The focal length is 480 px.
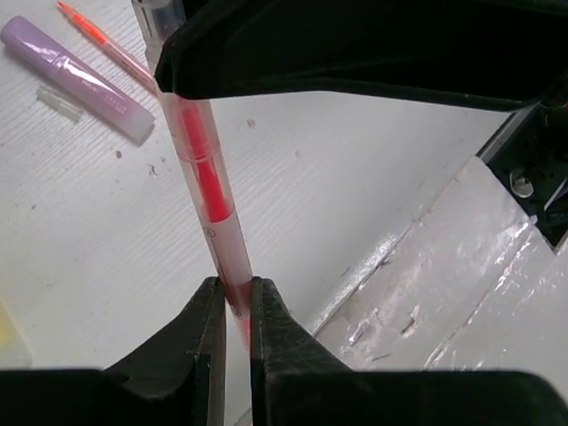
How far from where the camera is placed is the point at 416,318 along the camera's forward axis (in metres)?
0.412

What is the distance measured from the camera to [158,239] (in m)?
0.351

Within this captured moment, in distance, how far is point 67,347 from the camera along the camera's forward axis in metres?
0.317

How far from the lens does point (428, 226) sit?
1.418 ft

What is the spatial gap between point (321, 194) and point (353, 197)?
0.030 meters

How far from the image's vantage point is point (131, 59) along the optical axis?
362 millimetres

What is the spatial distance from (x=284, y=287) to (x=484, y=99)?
29.3 cm

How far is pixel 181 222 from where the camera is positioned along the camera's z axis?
359 mm

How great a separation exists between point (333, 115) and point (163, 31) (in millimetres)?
347

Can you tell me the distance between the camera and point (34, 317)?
1.028 ft

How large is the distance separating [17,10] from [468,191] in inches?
15.92

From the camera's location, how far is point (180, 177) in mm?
364

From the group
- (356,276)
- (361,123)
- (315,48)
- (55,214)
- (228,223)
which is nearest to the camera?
(315,48)

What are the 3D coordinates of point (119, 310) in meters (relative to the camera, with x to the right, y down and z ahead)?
(-0.118, 0.070, 0.333)

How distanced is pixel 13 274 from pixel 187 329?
27.1 centimetres

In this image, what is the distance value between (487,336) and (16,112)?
1.408 ft

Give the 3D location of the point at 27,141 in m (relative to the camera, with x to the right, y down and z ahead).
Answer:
(-0.182, -0.050, 0.330)

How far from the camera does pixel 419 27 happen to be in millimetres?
89

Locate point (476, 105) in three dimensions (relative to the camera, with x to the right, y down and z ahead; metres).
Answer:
(0.040, -0.022, 0.102)

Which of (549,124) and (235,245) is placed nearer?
(235,245)

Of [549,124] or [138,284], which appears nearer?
[138,284]

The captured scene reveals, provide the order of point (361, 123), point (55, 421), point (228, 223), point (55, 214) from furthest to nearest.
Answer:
point (361, 123) > point (55, 214) > point (228, 223) > point (55, 421)

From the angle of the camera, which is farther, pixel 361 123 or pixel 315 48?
pixel 361 123
